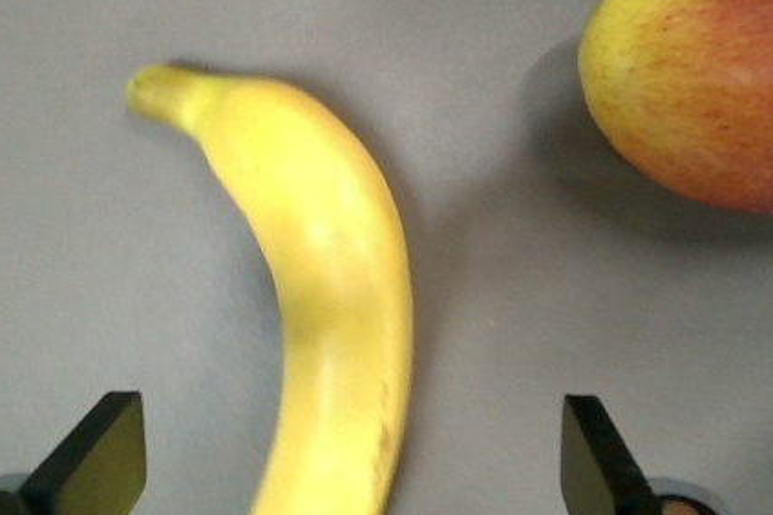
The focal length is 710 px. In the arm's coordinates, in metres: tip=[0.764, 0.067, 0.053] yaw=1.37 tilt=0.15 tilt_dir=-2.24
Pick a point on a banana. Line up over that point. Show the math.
Banana: at (333, 305)
Where the gripper would land: (367, 402)
Gap right in the image: about -0.008 m
Gap up in the image: about 0.025 m
Image right, in the arm's axes = (cos(yaw), sin(yaw)) = (cos(1.37), sin(1.37)) = (0.199, 0.980)
Image up, in the arm's axes = (-sin(yaw), cos(yaw)) = (-0.980, 0.199)
Move = gap right * image right + gap up * image up = -0.008 * (0.199, 0.980) + 0.025 * (-0.980, 0.199) = (-0.026, -0.003) m
Goal = tip + move = (0.764, 0.067) + (-0.026, -0.003) = (0.738, 0.064) m
Distance to move = sqrt((-0.026)^2 + (-0.003)^2) = 0.026 m
Already lined up (within 0.02 m)? 0.026 >= 0.02, so no
